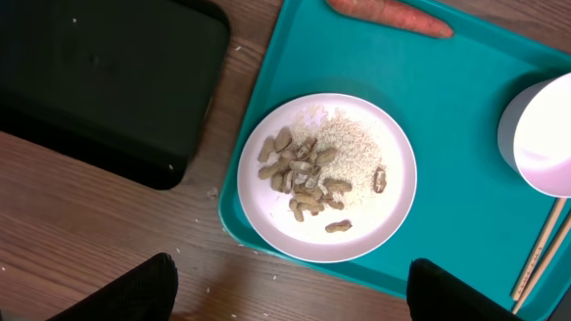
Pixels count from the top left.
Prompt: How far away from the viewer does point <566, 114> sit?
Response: 0.313 m

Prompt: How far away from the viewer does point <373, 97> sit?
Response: 0.326 m

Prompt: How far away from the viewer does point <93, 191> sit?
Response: 0.369 m

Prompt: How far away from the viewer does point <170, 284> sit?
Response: 0.094 m

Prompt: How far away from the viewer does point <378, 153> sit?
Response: 0.334 m

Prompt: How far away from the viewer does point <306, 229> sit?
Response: 0.363 m

